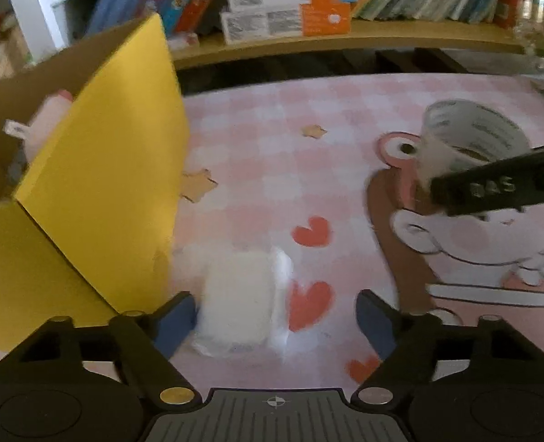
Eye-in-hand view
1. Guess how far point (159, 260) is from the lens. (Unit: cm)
roughly 18.6 centimeters
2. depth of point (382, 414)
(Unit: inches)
roughly 2.1 inches
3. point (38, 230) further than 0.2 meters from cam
nope
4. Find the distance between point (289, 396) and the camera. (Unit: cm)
roughly 6.1 centimeters
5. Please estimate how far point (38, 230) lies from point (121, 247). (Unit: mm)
roughly 57 millimeters
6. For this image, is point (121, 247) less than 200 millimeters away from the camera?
yep
